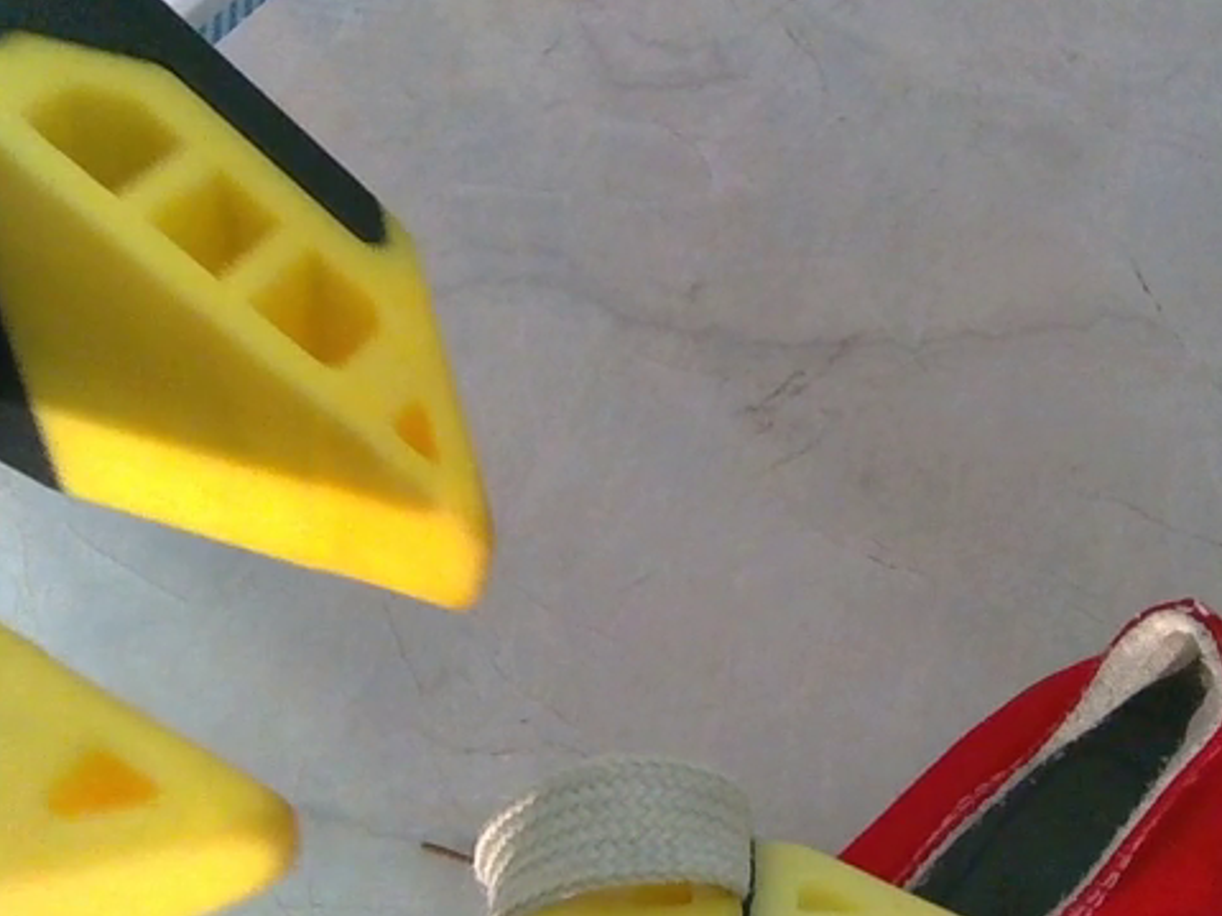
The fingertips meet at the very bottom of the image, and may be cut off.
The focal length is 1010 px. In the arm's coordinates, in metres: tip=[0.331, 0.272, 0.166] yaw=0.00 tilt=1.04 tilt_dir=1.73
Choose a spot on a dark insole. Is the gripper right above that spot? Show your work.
Dark insole: at (1039, 838)
Going straight down, the gripper lands at: (746, 899)
Gap right in the image ≈ 0.029 m
Gap up in the image ≈ 0.027 m
Image right, in the arm's axes = (cos(yaw), sin(yaw)) = (cos(0.00), sin(0.00)) = (1.000, 0.000)
Image up, in the arm's axes = (-sin(yaw), cos(yaw)) = (0.000, 1.000)
Move = gap right × image right + gap up × image up = 0.029 × (1.000, 0.000) + 0.027 × (0.000, 1.000) = (0.029, 0.027) m
Goal = tip + move = (0.331, 0.272) + (0.029, 0.027) = (0.360, 0.299) m
Distance to move = √(0.029² + 0.027²) = 0.040 m
Lined up (within 0.02 m)? 0.040 ≥ 0.02, so no
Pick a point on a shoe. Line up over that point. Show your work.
Shoe: at (1113, 825)
Going straight down, the gripper lands at: (746, 899)
Gap right in the image ≈ 0.041 m
Gap up in the image ≈ 0.028 m
Image right, in the arm's axes = (cos(yaw), sin(yaw)) = (cos(0.00), sin(0.00)) = (1.000, 0.000)
Image up, in the arm's axes = (-sin(yaw), cos(yaw)) = (0.000, 1.000)
Move = gap right × image right + gap up × image up = 0.041 × (1.000, 0.000) + 0.028 × (0.000, 1.000) = (0.041, 0.028) m
Goal = tip + move = (0.331, 0.272) + (0.041, 0.028) = (0.372, 0.300) m
Distance to move = √(0.041² + 0.028²) = 0.050 m
Lined up before the move (within 0.02 m)? 0.050 ≥ 0.02, so no
